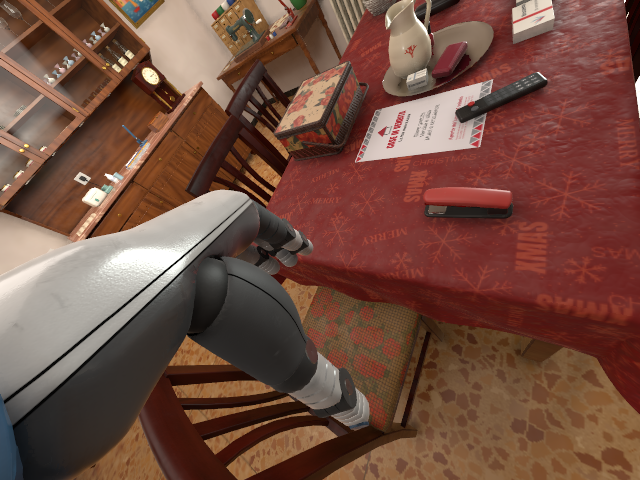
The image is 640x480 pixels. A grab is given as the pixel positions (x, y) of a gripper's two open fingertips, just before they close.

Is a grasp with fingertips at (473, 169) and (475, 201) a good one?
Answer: No

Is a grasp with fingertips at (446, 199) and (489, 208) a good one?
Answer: No

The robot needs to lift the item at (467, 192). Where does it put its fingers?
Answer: [[471, 221], [482, 186]]

